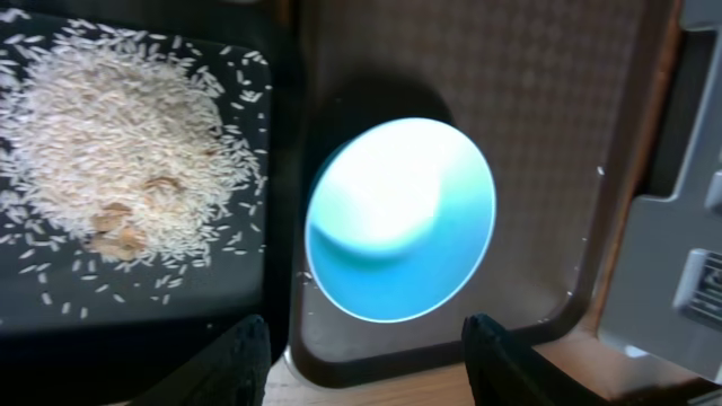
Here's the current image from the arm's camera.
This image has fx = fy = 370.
(1) What lateral offset do the fingertips have to make up to be aligned with the blue bowl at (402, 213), in metres?
Solution: 0.027 m right.
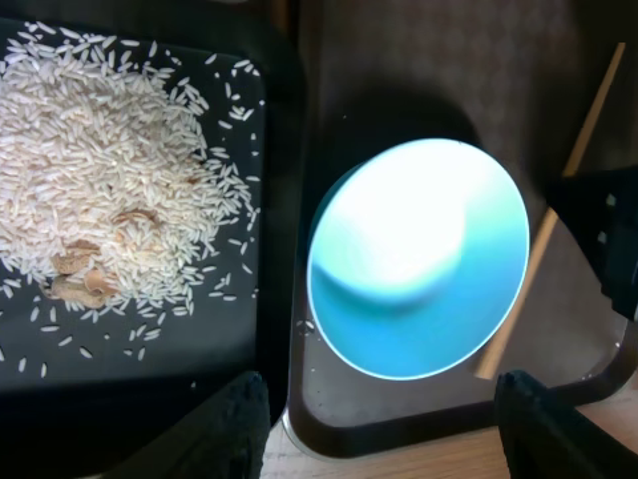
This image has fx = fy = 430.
(2) What lateral offset do the fingertips have to make up to be aligned with the blue bowl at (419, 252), in metres?
Solution: 0.024 m right.
